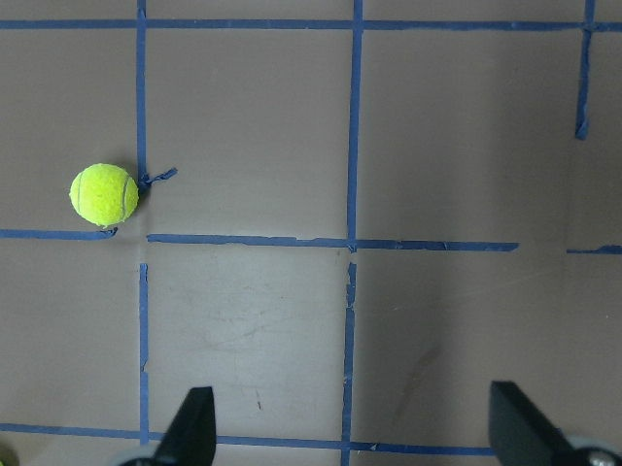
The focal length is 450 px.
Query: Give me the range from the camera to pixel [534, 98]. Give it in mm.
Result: Around 486 millimetres.
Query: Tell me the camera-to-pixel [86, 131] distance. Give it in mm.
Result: Around 511 millimetres.
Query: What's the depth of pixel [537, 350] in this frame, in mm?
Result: Around 509 millimetres.
